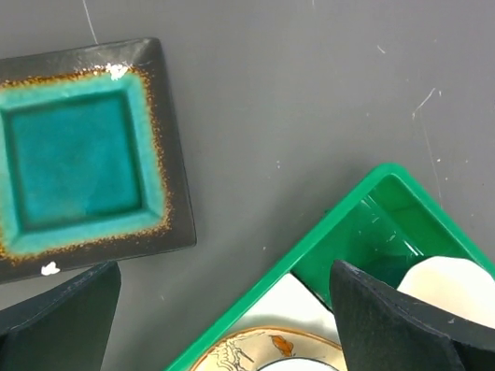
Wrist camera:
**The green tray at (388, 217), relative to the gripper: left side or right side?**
For the green tray at (388, 217), it's right.

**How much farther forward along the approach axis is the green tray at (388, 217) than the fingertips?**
Looks like 0.162 meters.

